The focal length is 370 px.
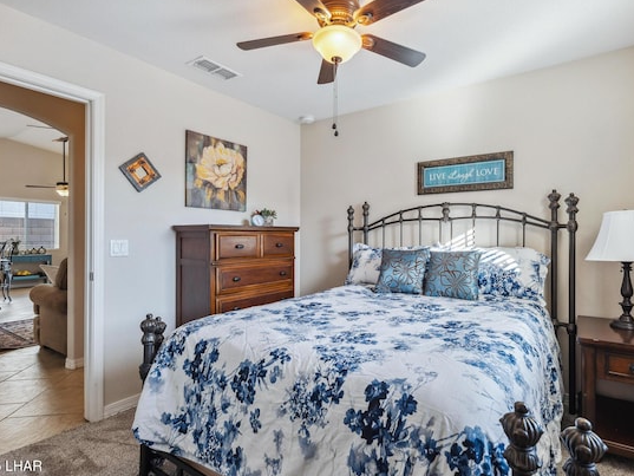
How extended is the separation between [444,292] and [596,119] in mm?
1680

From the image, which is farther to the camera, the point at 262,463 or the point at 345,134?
the point at 345,134

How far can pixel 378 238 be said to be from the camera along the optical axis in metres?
3.71

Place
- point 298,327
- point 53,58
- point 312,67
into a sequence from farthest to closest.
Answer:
point 312,67 > point 53,58 > point 298,327

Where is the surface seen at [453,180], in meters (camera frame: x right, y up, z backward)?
(1.24, 0.52, -3.23)

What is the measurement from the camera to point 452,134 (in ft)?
10.7

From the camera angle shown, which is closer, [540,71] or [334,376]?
[334,376]

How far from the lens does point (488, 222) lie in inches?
120

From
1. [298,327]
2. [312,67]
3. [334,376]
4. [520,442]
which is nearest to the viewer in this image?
[520,442]

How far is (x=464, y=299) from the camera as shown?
2439mm

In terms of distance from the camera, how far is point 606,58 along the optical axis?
99.9 inches

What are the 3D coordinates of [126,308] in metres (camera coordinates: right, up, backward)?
(-1.41, -0.53, -2.82)

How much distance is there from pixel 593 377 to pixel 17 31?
3890 millimetres

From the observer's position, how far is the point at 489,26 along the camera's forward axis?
7.37 ft

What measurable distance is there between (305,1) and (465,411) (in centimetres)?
176

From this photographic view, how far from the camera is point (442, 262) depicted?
2628mm

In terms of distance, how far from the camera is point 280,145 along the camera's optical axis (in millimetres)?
4187

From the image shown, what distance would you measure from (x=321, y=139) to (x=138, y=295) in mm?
2510

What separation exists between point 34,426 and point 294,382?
2252 mm

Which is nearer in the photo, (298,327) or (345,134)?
(298,327)

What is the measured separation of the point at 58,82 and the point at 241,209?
1.74 m

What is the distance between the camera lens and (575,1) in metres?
1.98

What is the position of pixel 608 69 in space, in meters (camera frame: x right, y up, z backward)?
(2.10, 1.21, -2.52)
